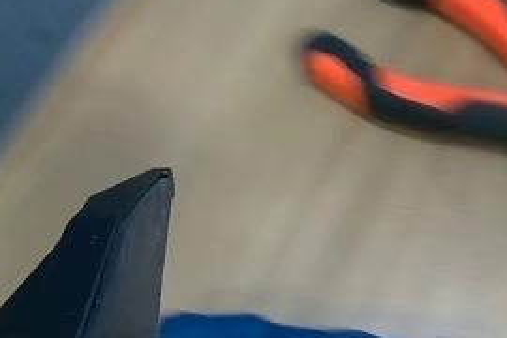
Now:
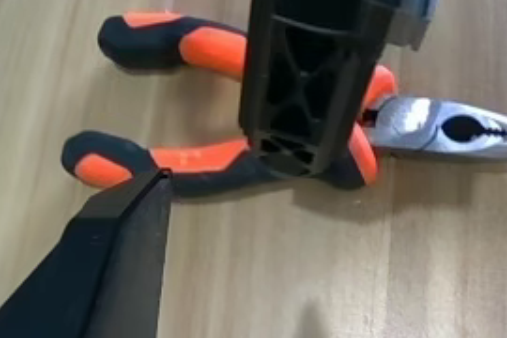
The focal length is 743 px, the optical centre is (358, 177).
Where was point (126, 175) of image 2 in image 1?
[353, 84]
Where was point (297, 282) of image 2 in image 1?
[473, 238]
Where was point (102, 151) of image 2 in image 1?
[339, 55]
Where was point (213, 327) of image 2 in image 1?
[381, 247]
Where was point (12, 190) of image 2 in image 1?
[243, 62]
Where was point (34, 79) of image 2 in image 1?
out of view
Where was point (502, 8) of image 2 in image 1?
out of view
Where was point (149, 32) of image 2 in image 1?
out of view
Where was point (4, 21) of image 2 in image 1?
out of view
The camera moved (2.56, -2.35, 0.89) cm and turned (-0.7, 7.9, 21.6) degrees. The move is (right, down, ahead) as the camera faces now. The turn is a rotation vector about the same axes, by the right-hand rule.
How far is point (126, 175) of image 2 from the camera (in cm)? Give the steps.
Same point in image 1: (353, 84)
Lens distortion: small
Without the rotation = (353, 84) rotated by (0.7, -7.9, -21.6) degrees = (216, 101)
Shift in x = 216 − 126 = 90 px
Pixels from centre = 216 − 358 = -142 px
Depth = (focal length × move right − pixels from centre × move ahead) / shift = (743 × 2.56 − (-142) × 0.89) / 90 = (1902.08 − (-126.38)) / 90 = 2028.46 / 90 = 22.5 cm
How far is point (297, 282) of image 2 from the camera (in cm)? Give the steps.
Same point in image 1: (473, 238)
Lens distortion: small
Without the rotation = (473, 238) rotated by (0.7, -7.9, -21.6) degrees = (384, 201)
Shift in x = 384 − 297 = 87 px
Pixels from centre = 384 − 358 = 26 px
Depth = (focal length × move right − pixels from centre × move ahead) / shift = (743 × 2.56 − 26 × 0.89) / 87 = (1902.08 − 23.14) / 87 = 1878.94 / 87 = 21.6 cm
